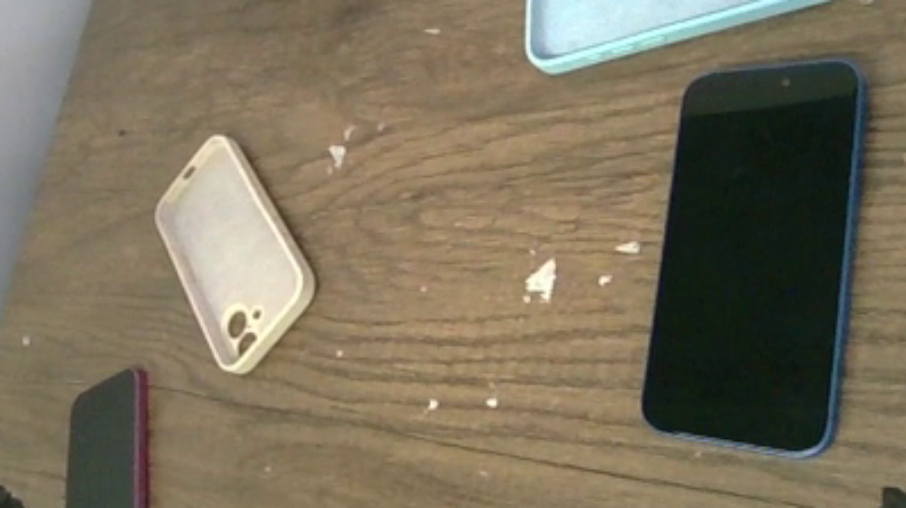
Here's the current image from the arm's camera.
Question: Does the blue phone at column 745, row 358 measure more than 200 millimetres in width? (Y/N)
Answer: N

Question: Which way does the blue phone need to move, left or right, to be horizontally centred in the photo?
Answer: left

